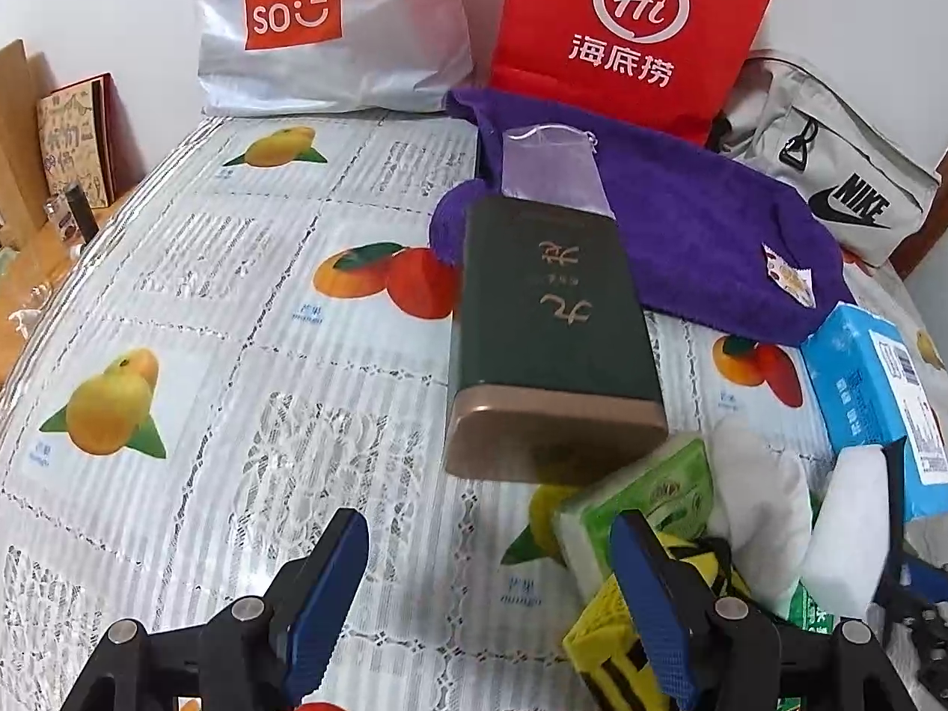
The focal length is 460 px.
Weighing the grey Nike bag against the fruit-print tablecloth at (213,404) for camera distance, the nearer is the fruit-print tablecloth.
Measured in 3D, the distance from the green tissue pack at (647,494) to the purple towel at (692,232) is two hundred sixty-two millimetres.
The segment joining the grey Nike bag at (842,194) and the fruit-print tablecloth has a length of five hundred ninety-six millimetres.
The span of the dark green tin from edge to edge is seventy-nine millimetres.
